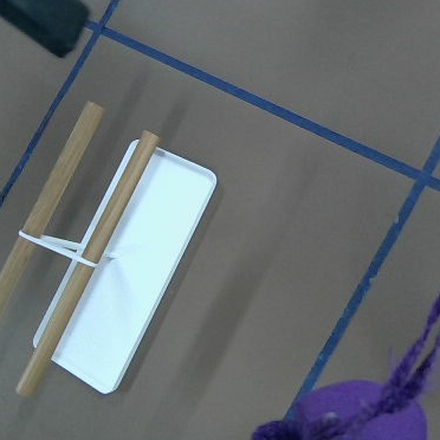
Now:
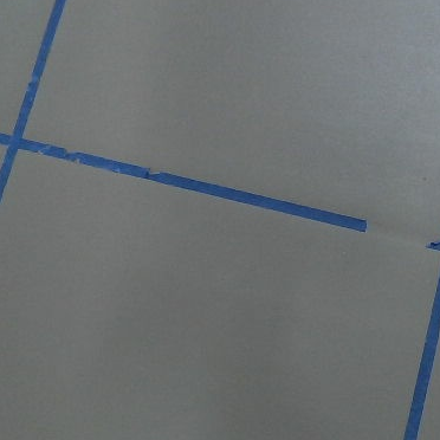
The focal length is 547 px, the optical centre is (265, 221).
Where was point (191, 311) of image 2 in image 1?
out of view
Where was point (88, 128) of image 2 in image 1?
out of view
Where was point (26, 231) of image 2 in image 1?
[421, 270]
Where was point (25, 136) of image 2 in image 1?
[434, 174]
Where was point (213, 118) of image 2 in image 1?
out of view
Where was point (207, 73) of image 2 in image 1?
out of view
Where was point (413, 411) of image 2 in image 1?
out of view
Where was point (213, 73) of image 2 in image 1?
out of view
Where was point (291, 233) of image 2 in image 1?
out of view
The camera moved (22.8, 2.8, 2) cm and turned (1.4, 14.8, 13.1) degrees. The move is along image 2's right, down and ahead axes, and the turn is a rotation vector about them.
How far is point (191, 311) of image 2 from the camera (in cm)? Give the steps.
Match in image 1: out of view, so can't triangulate
Depth: about 45.8 cm
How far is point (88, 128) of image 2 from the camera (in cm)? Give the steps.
Match in image 1: out of view, so can't triangulate
Depth: about 49.2 cm
